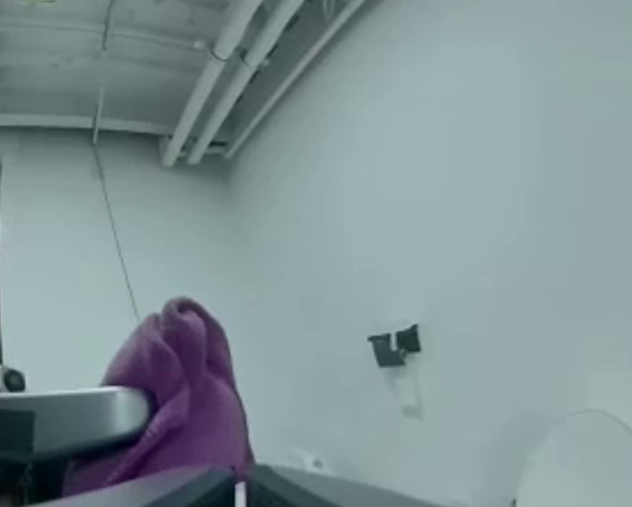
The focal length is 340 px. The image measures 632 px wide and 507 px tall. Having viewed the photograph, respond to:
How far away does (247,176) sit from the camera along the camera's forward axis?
2260 millimetres

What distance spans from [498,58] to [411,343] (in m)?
1.055

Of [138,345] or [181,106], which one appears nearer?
[138,345]

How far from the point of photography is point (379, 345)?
1347mm

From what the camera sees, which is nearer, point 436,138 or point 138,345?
point 138,345

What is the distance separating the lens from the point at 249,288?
2.222 metres

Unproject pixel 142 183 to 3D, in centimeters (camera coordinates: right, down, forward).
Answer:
(-110.1, -48.1, 203.9)

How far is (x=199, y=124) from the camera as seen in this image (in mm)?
2075

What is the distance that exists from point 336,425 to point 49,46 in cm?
250.5

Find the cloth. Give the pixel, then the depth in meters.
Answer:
(179, 389), 0.141 meters

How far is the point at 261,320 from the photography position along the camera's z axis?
2120 millimetres

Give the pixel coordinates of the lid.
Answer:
(587, 492)

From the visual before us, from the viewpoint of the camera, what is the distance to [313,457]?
4.593ft

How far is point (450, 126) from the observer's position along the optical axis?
1.246 metres

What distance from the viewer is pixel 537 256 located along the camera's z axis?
103.2 centimetres

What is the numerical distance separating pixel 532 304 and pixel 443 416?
0.528 meters

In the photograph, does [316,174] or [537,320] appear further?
[316,174]

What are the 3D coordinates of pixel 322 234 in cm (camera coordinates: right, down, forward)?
(3.6, -9.7, 173.9)

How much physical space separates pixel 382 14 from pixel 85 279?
1.973 metres
